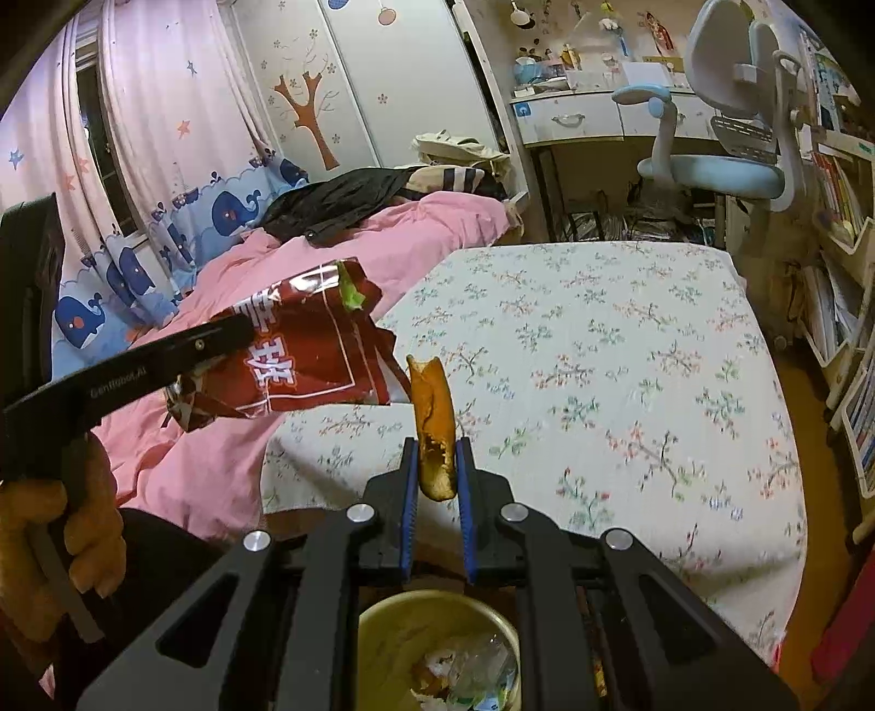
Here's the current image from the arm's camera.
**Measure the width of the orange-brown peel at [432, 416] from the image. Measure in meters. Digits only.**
0.014

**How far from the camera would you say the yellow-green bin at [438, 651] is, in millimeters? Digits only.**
402

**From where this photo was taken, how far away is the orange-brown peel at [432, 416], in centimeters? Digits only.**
12.3

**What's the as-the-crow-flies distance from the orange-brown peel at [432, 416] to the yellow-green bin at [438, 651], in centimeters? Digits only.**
52.5

